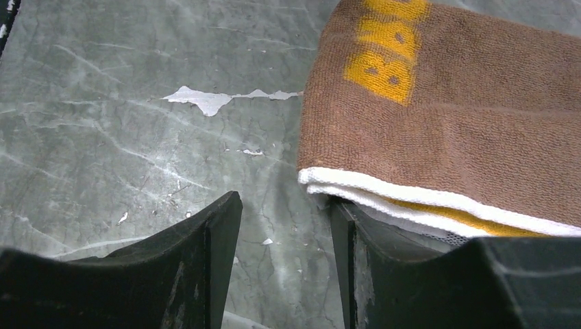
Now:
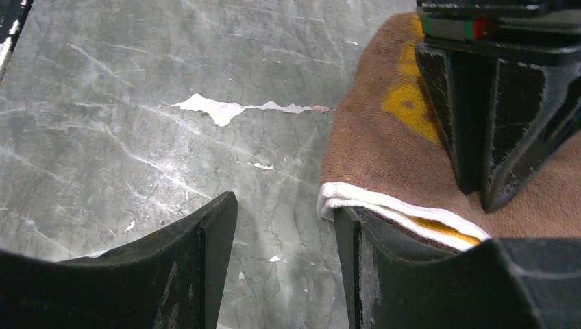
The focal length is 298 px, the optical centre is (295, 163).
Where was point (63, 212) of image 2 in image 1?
[56, 208]
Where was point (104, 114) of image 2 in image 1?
[93, 111]
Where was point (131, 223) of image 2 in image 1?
[125, 214]
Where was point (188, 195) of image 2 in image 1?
[180, 184]
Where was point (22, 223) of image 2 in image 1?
[16, 220]
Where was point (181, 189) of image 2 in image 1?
[172, 179]
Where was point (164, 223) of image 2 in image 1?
[156, 213]
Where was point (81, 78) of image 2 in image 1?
[69, 77]
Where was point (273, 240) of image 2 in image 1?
[266, 223]
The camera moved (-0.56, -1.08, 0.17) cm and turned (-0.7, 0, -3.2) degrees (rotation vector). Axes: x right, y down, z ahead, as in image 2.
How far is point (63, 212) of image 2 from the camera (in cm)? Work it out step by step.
Same point in image 1: (56, 208)
Lens distortion: small
Without the rotation = (56, 208) rotated by (0.7, 0, 3.2) degrees = (54, 191)
Parallax in y = 191 - 212 = -21 px
Pixels from centre = 191 - 163 = 28 px
Depth = (focal length * move down - pixels from centre * move ahead) / parallax = (298 * (-1.08) - 28 * 0.17) / (-21) = (-321.84 - 4.76) / (-21) = -326.6 / (-21) = 15.6 cm
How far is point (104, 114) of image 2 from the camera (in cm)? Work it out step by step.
Same point in image 1: (93, 111)
Lens distortion: small
Without the rotation = (93, 111) rotated by (0.7, 0, 3.2) degrees = (96, 96)
Parallax in y = 96 - 114 = -18 px
Pixels from centre = 96 - 163 = -67 px
Depth = (focal length * move down - pixels from centre * move ahead) / parallax = (298 * (-1.08) - (-67) * 0.17) / (-18) = (-321.84 - (-11.39)) / (-18) = -310.45 / (-18) = 17.2 cm
